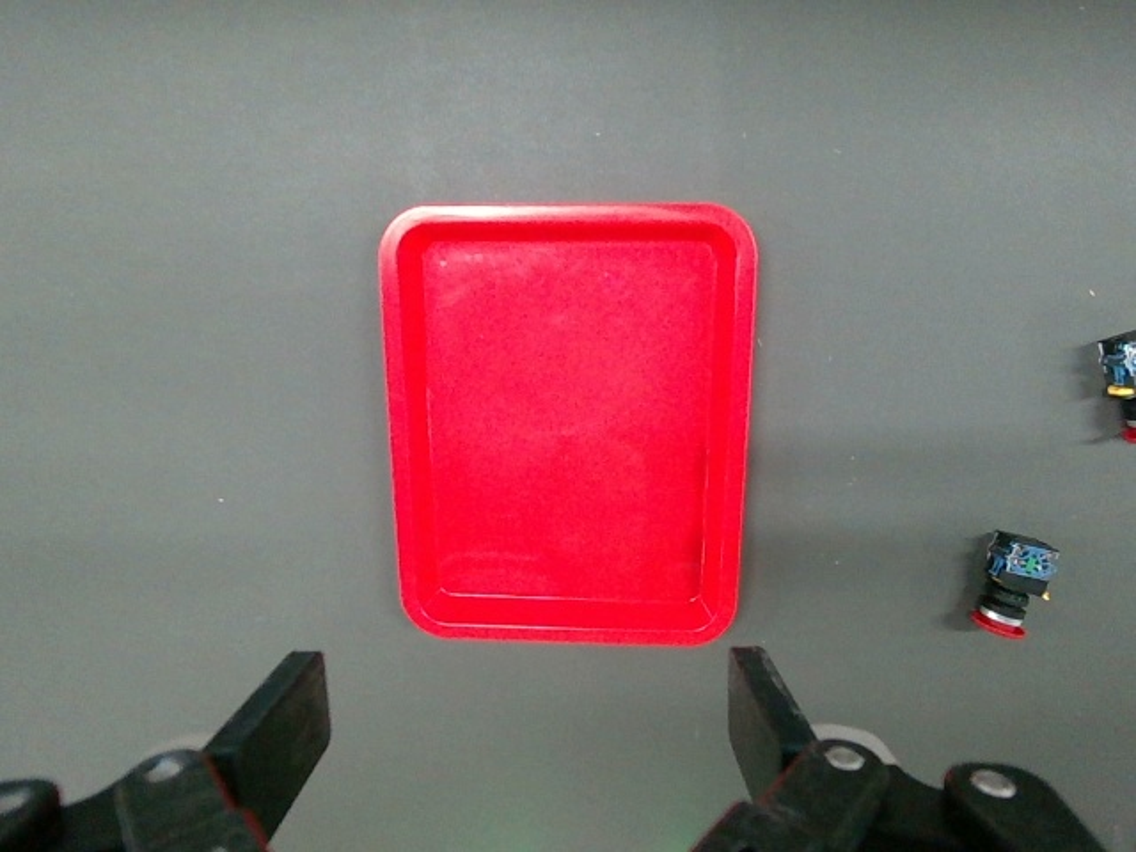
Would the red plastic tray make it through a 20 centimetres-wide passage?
No
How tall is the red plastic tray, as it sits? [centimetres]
Approx. 2.4 centimetres
